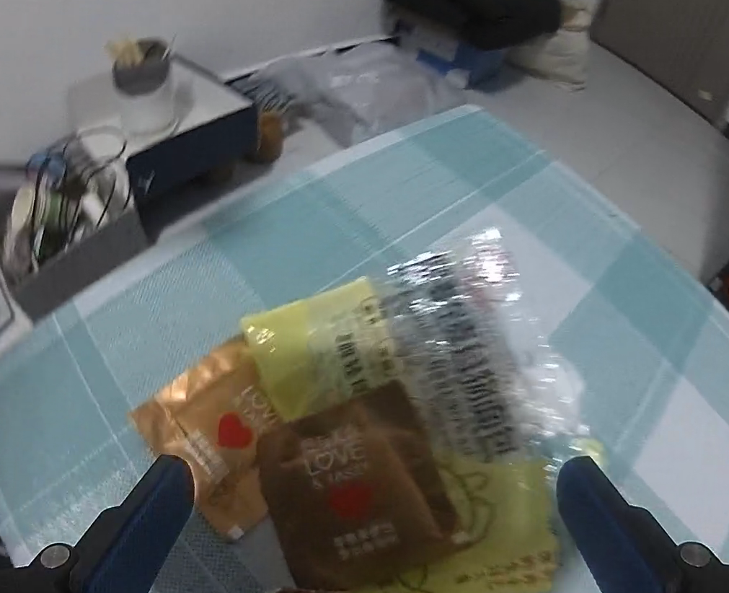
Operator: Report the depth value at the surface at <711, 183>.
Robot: Estimated at 1.188 m.
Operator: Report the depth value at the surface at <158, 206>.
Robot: Estimated at 0.770 m.
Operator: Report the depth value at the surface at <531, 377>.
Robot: Estimated at 0.133 m.
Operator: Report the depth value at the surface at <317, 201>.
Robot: Estimated at 0.226 m.
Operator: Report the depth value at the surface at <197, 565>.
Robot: Estimated at 0.126 m.
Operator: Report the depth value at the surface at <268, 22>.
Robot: Estimated at 0.899 m.
